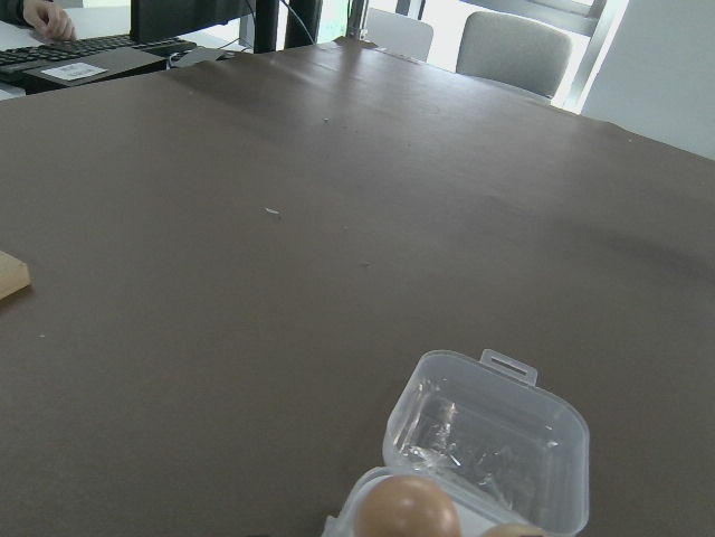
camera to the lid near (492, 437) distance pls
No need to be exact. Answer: 306 mm.
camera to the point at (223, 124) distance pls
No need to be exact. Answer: 618 mm.
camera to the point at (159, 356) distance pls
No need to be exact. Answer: 312 mm.
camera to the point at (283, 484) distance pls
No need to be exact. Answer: 260 mm.
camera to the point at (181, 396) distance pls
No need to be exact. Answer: 291 mm.
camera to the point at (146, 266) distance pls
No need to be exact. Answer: 376 mm.
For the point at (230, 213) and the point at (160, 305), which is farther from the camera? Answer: The point at (230, 213).
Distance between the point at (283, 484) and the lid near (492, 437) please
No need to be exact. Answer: 125 mm.
